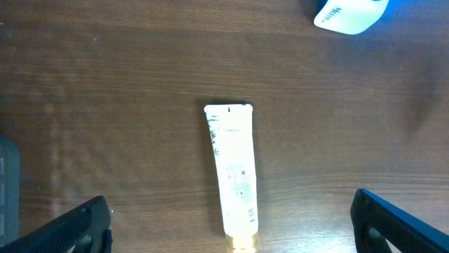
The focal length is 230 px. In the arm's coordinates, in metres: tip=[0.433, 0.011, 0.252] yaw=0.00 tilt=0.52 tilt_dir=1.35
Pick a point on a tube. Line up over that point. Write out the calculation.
Tube: pixel (229, 122)
Where the gripper would land: (203, 157)
Offset right in the image ≈ 0.038 m
Offset up in the image ≈ 0.052 m
Image right, in the arm's axes = (cos(yaw), sin(yaw)) = (cos(0.00), sin(0.00)) = (1.000, 0.000)
Image up, in the arm's axes = (-sin(yaw), cos(yaw)) = (0.000, 1.000)
Move = offset right × image right + offset up × image up = 0.038 × (1.000, 0.000) + 0.052 × (0.000, 1.000) = (0.038, 0.052) m
Target = tip + move = (0.433, 0.011) + (0.038, 0.052) = (0.471, 0.063) m
Length of the move = √(0.038² + 0.052²) = 0.064 m
Already lined up (within 0.02 m)? 0.064 ≥ 0.02, so no
